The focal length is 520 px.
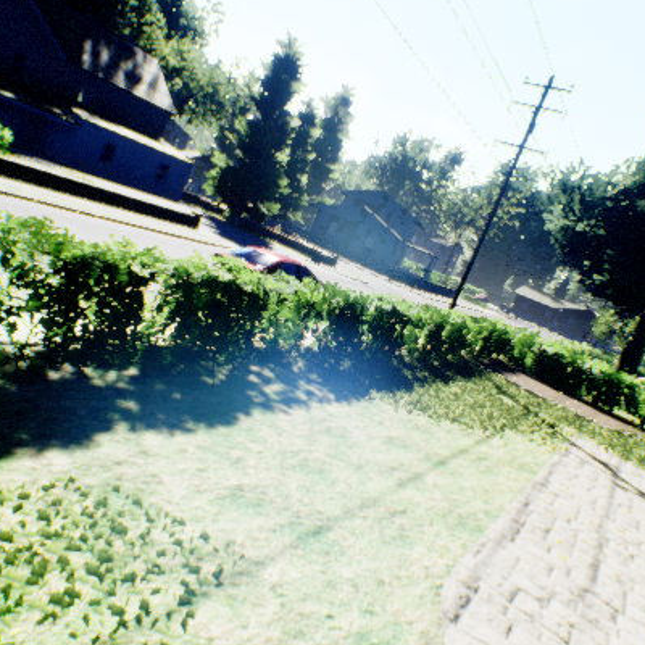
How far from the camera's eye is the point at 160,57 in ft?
181

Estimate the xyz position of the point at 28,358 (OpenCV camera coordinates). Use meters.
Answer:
(-3.84, 0.47, 7.01)

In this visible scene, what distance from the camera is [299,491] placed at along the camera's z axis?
638 cm

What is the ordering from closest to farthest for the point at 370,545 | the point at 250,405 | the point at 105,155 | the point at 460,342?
the point at 370,545 < the point at 250,405 < the point at 460,342 < the point at 105,155

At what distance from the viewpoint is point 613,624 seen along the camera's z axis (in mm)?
6065

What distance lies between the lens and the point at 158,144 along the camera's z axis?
44066mm

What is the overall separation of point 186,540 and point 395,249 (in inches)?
2577

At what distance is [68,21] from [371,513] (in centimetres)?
4784

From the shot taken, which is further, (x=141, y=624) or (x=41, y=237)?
(x=41, y=237)

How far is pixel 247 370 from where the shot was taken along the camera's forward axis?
9.93 metres

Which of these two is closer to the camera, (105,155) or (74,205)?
(74,205)

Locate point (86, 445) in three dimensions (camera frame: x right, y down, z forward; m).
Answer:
(-2.50, 1.31, 5.67)

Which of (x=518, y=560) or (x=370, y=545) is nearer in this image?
(x=370, y=545)

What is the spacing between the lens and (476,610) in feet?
17.6

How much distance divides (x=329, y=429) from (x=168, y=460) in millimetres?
3234

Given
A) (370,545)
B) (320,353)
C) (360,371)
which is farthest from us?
(360,371)

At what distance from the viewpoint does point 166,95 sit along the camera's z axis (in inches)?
1872

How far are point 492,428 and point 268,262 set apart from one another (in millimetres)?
7678

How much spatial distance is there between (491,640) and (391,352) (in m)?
9.76

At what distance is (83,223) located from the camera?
18049 mm

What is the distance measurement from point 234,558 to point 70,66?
44.4 m

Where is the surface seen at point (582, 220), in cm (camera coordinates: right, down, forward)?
(1839, -721, 3519)

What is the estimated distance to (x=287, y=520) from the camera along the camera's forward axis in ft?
18.7
